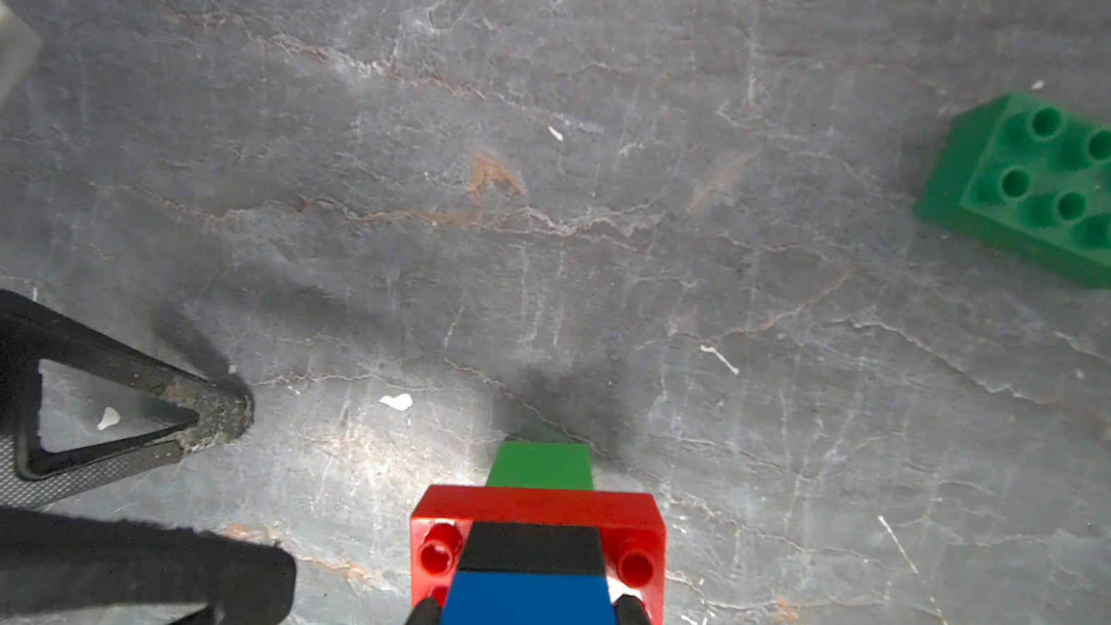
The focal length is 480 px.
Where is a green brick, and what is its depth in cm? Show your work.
Position in the image: (532, 466)
Edge pixels: (494, 463), (591, 468)
Span in the image = √((591 − 494)² + (468 − 463)²) = 97 px
Physical span ≈ 3.1 cm
Distance from the camera = focal length × physical span / span in the image = 480 × 3.1 / 97 = 15.3 cm
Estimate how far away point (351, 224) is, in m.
0.17
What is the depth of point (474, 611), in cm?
8.6
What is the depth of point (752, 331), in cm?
16.4
